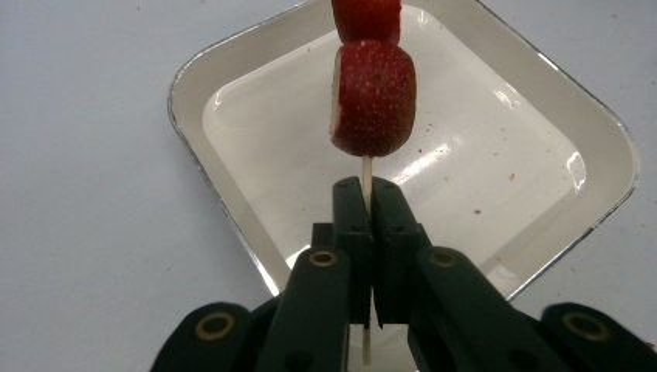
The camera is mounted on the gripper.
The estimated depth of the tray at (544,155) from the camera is 5.8 inches.
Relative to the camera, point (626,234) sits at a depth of 5.4 inches.
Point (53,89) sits 6.3 inches from the camera.
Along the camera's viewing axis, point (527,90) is 6.2 inches out.
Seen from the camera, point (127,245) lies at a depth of 5.1 inches.
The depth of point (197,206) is 5.4 inches.
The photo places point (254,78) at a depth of 6.3 inches.
